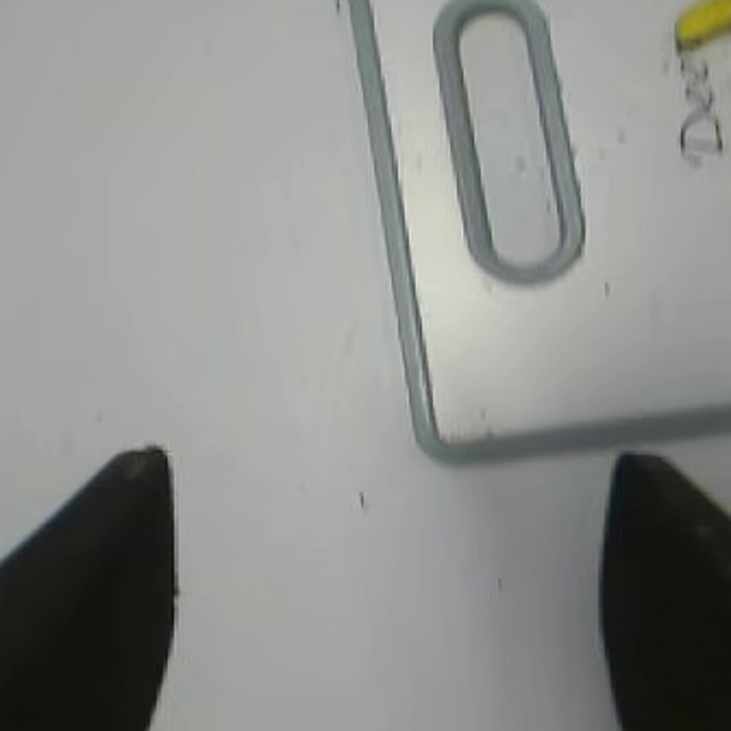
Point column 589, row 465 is 0.0 cm above the table.
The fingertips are 24.3 cm off the table.
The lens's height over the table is 36.5 cm.
